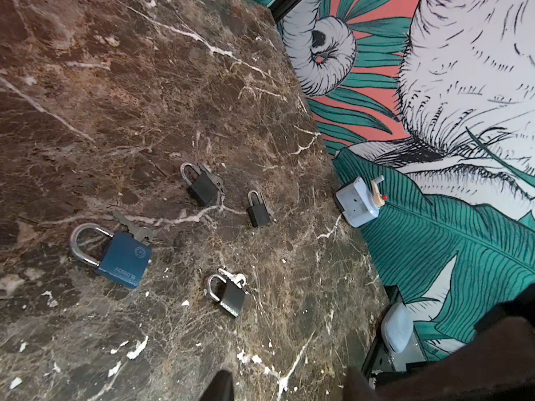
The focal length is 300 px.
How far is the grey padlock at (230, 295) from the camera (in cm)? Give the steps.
True size ≈ 5.0 cm
Edge pixels: (208, 277), (243, 306)
Size in the image = √((243 - 208)² + (306 - 277)²) = 45 px
Distance from the camera = focal length · true size / size in the image = 300 · 5.0 / 45 = 33.3 cm
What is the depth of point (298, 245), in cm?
48.9
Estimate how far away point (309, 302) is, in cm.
46.6
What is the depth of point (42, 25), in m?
0.275
